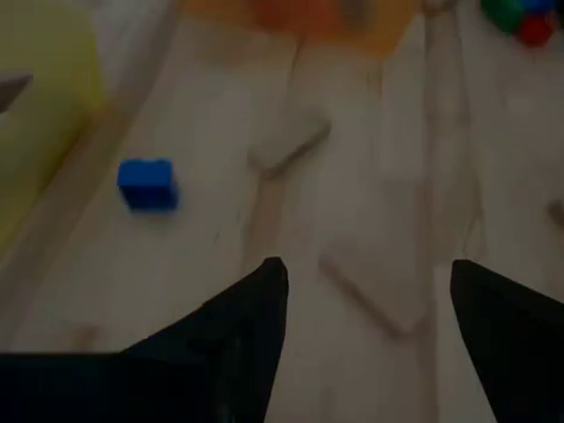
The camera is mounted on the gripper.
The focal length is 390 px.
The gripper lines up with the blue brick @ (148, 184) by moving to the left.
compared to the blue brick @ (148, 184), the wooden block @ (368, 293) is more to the right in this shot.
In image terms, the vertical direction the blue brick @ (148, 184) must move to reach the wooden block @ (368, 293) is down.
